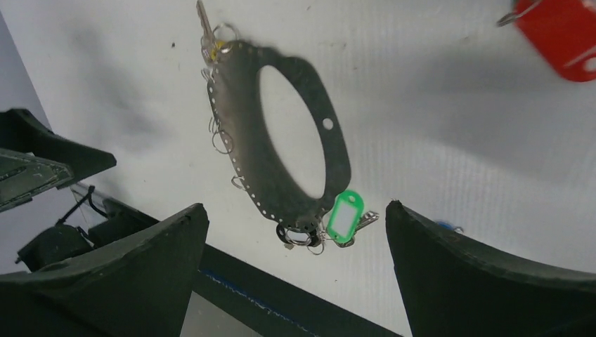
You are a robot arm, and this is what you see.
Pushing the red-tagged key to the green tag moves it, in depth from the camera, farther
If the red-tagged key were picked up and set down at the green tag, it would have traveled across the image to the left.
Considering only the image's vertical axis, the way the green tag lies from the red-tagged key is down.
